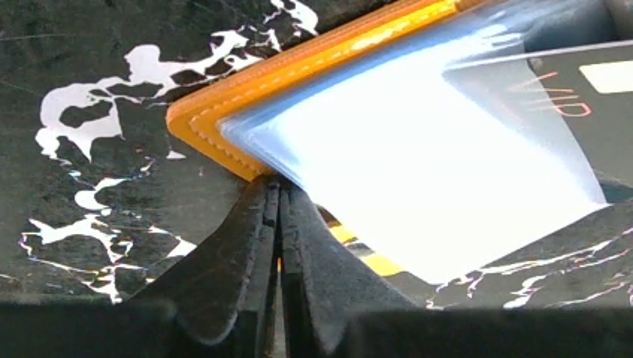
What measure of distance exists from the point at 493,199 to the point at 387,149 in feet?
0.108

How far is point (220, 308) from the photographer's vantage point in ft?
0.256

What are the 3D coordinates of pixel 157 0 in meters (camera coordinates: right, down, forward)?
(-0.025, -0.028, 0.097)

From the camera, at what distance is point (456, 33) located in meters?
0.103

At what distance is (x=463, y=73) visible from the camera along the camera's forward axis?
10.9 cm

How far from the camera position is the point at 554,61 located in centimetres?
10.3

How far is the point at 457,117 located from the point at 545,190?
36 millimetres

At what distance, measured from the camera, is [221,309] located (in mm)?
77

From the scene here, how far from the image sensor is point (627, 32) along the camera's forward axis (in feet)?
0.322

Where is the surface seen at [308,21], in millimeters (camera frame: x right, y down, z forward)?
(-1, -26, 105)

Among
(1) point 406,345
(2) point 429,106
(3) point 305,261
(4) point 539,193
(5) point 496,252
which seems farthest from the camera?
(5) point 496,252

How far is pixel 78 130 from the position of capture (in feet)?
0.411

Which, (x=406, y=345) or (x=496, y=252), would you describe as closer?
(x=406, y=345)

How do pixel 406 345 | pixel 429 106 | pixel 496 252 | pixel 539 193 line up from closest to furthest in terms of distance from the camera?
1. pixel 406 345
2. pixel 429 106
3. pixel 539 193
4. pixel 496 252

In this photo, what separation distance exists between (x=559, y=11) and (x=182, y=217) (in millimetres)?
103

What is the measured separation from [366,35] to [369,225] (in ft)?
0.203

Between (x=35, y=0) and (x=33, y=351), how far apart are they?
0.076 m

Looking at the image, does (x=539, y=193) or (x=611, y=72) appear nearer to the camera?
(x=611, y=72)

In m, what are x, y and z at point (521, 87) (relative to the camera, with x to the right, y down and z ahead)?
(0.035, -0.016, 0.110)

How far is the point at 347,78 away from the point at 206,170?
0.157ft

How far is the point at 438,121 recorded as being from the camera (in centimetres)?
12.1

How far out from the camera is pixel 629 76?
0.104m
